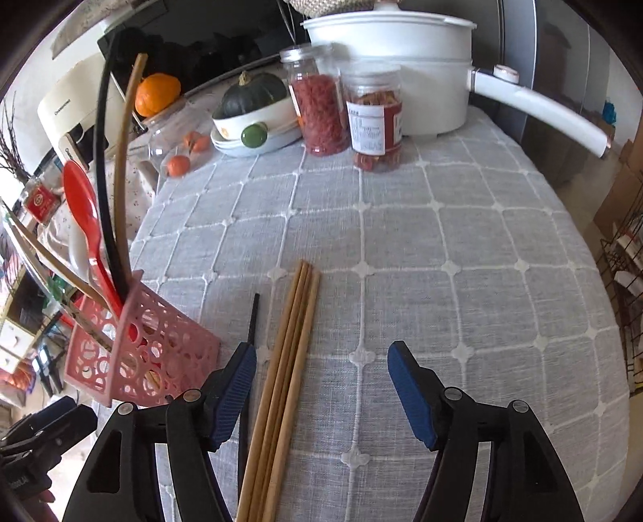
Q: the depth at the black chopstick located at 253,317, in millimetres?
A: 190 millimetres
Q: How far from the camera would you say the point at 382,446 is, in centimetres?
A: 13 centimetres
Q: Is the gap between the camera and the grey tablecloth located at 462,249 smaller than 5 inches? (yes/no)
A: no
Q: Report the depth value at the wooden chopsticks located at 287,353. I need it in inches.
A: 7 inches
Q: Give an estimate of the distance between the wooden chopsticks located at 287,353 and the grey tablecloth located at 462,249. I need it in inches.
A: 6 inches
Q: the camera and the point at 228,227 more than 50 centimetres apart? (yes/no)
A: no
